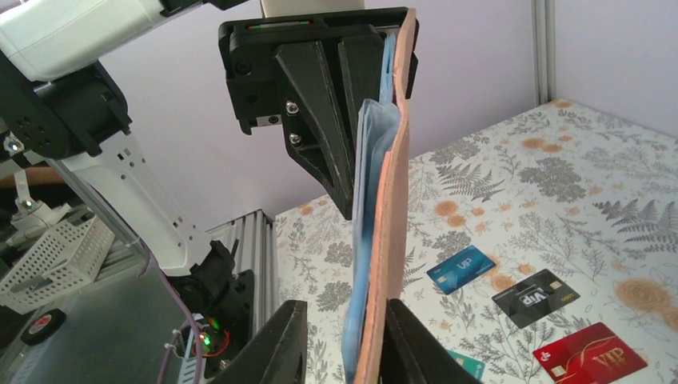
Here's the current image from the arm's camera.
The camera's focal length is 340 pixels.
Suppose someone at the camera is told the red card at pixel (589,358) is rightward of the blue card at pixel (452,274). Were they told the truth?
yes
If the gripper closed right now aiming at the blue card at pixel (452,274), on which side of the blue card at pixel (452,274), from the camera's view, would the gripper close, right or left?
left
Gripper's leading side when heading for the black card at pixel (542,294), camera view: right or left?
right
